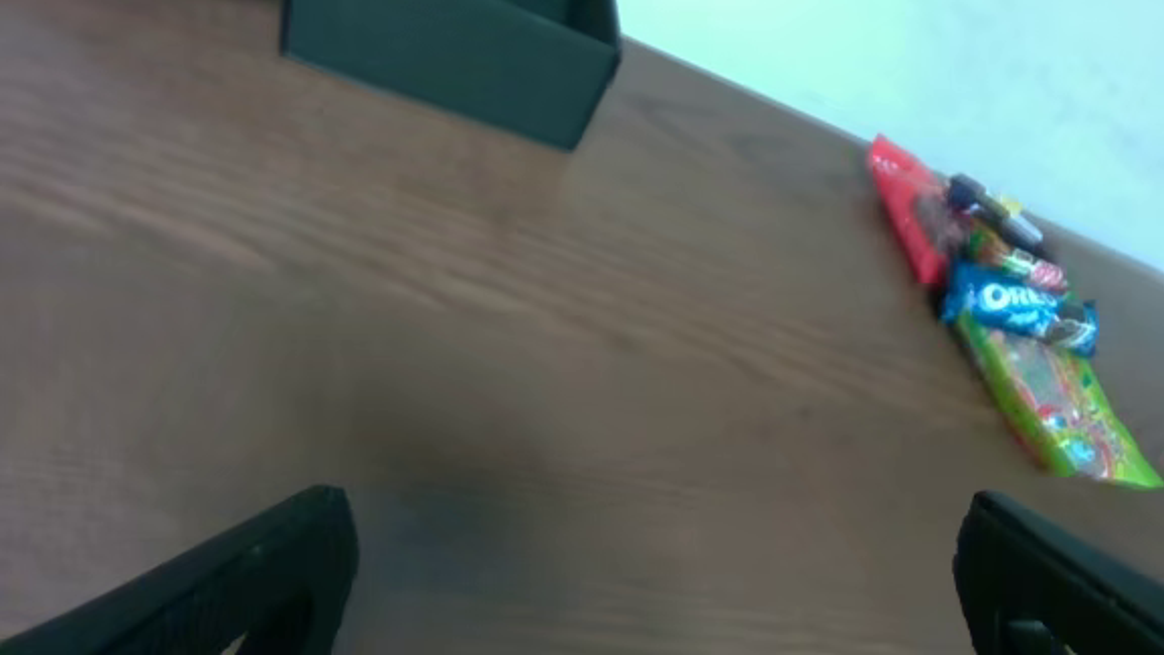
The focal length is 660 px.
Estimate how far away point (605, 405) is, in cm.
33.0
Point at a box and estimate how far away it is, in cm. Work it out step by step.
Position in the image: (459, 17)
Endpoints: (283, 38), (619, 38)
Apparent span = 619 - 283 = 336 px
Actual span ≈ 19.0 cm
Depth = focal length · actual span / apparent span = 660 · 19.0 / 336 = 37.3 cm
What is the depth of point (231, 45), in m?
0.356
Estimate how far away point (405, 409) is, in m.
0.279
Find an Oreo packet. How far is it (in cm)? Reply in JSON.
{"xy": [1013, 308], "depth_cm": 54.1}
